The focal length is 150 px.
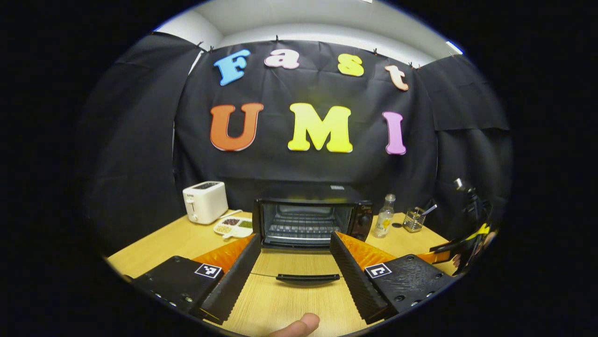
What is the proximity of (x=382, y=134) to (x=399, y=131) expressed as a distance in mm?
132

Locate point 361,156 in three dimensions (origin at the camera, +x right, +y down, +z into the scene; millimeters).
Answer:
(333, -88, 722)

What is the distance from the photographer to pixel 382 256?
0.268 feet

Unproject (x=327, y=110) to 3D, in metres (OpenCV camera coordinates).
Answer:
(0.161, -0.371, 0.726)

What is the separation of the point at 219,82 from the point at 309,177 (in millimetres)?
833

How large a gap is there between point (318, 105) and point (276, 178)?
49.1cm

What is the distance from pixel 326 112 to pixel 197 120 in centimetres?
71.7

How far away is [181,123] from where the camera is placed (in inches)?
24.53

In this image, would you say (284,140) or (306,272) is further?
(284,140)

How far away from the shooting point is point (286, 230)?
17.71 inches

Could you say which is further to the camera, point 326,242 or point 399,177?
point 399,177

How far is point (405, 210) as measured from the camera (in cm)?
74.6

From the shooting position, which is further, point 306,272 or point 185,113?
point 185,113

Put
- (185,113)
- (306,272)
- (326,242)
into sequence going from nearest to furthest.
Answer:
(306,272) → (326,242) → (185,113)

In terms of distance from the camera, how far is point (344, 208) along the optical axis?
42.4cm

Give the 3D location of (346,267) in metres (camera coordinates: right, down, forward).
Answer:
(0.038, 0.083, 0.088)

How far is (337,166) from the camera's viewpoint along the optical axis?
2.383 feet

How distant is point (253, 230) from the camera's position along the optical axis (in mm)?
376

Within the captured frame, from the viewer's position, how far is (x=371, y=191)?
736 millimetres

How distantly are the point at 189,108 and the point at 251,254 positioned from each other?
923mm

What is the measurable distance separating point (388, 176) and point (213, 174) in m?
0.965

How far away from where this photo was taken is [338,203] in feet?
1.185

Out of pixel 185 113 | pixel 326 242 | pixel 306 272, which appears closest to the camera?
pixel 306 272
